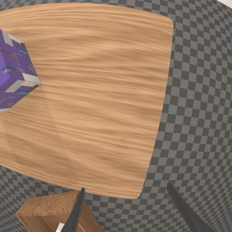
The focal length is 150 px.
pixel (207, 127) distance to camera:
16.7 centimeters.
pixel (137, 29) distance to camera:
15.1 centimeters.
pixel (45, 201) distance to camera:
16.0 centimeters.
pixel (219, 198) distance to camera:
18.3 centimeters.
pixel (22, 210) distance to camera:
14.1 centimeters.
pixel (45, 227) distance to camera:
17.0 centimeters.
